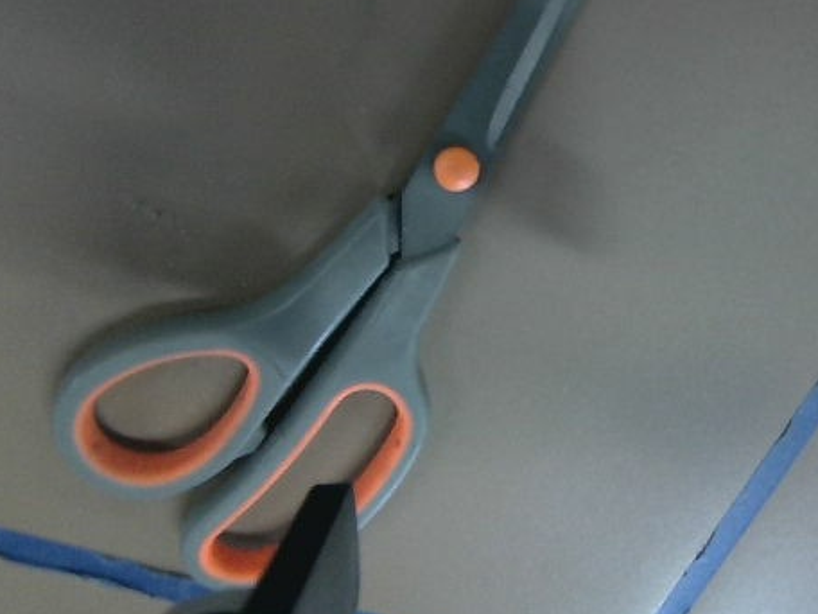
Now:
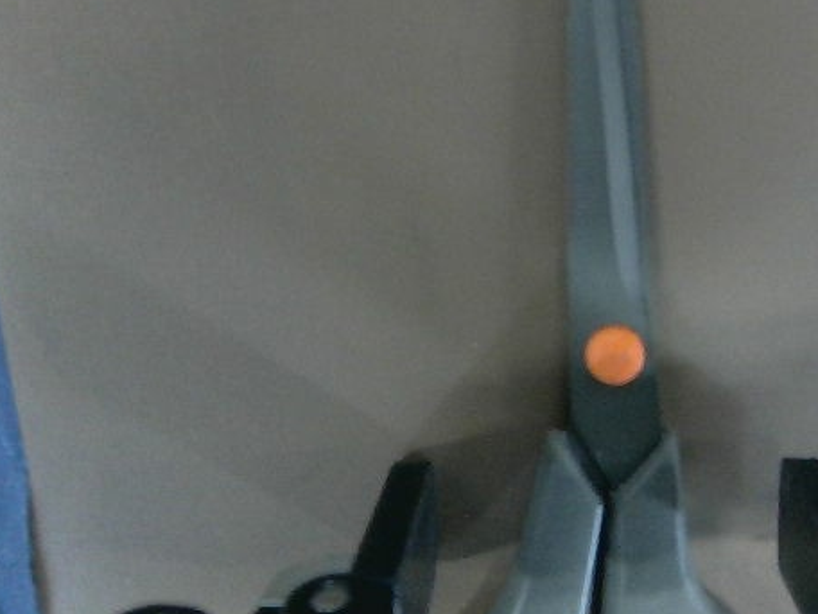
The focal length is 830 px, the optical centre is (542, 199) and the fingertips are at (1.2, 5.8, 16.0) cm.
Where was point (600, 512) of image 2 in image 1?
[382, 268]
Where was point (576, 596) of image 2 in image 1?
[334, 313]
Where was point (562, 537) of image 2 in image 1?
[348, 270]
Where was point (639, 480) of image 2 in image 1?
[422, 265]
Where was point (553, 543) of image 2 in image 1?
[339, 270]
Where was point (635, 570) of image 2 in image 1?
[384, 318]
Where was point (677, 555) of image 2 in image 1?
[416, 324]
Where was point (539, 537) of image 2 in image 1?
[333, 261]
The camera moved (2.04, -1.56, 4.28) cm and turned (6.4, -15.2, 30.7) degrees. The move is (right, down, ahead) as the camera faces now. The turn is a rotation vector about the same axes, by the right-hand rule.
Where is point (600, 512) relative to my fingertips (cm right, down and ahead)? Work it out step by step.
Same point in image 1: (382, 268)
Lens distortion: small
With the camera's turn undone = (382, 268) rotated by (-6.4, 15.2, -30.7) degrees = (676, 373)
Parallax in y = 373 − 512 = -139 px
Pixels from centre = 373 − 199 = 174 px
Depth = (focal length × move down − pixels from centre × move ahead) / parallax = (830 × (-1.56) − 174 × 4.28) / (-139) = (-1294.8 − 744.72) / (-139) = -2039.52 / (-139) = 14.7 cm
Right of the camera = (x − centre x) × depth / focal length = (600 − 542) × 14.7 / 830 = 1.0 cm
Down from the camera = (y − centre y) × depth / focal length = (512 − 199) × 14.7 / 830 = 5.5 cm
Offset = (right, down, depth) − fingertips = (1.0, 5.5, 14.7) − (1.2, 5.8, 16.0) = (-0.2, -0.3, -1.3) cm
Is that point where the fingertips would close? yes
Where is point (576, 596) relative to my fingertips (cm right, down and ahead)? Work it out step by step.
Same point in image 1: (334, 313)
Lens distortion: small
With the camera's turn undone = (334, 313) rotated by (-6.4, 15.2, -30.7) degrees = (658, 436)
Parallax in y = 436 − 596 = -160 px
Pixels from centre = 436 − 199 = 237 px
Depth = (focal length × move down − pixels from centre × move ahead) / parallax = (830 × (-1.56) − 237 × 4.28) / (-160) = (-1294.8 − 1014.36) / (-160) = -2309.16 / (-160) = 14.4 cm
Right of the camera = (x − centre x) × depth / focal length = (576 − 542) × 14.4 / 830 = 0.6 cm
Down from the camera = (y − centre y) × depth / focal length = (596 − 199) × 14.4 / 830 = 6.9 cm
Offset = (right, down, depth) − fingertips = (0.6, 6.9, 14.4) − (1.2, 5.8, 16.0) = (-0.6, 1.1, -1.6) cm
Is that point where the fingertips would close? yes
